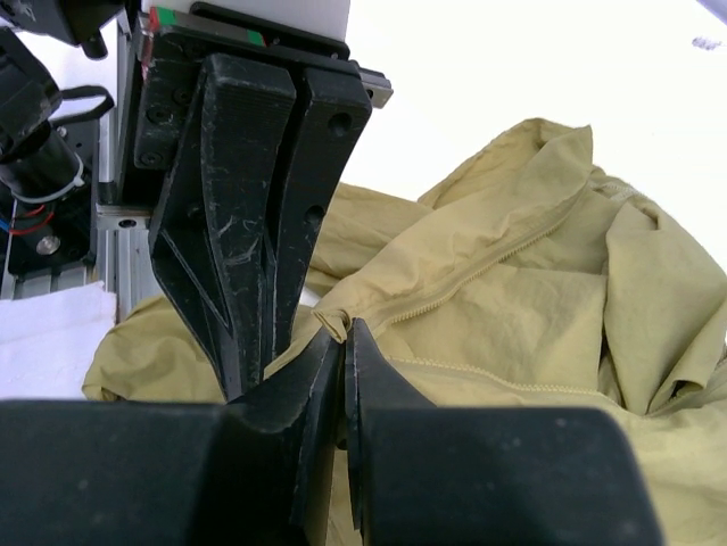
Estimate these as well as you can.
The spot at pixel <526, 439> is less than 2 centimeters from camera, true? nope
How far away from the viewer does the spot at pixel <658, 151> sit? approx. 44.7 centimeters
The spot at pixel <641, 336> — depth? approx. 25.2 centimeters
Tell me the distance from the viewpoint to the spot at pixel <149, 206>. approx. 17.4 centimeters
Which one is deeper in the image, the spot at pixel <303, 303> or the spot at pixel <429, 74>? the spot at pixel <429, 74>
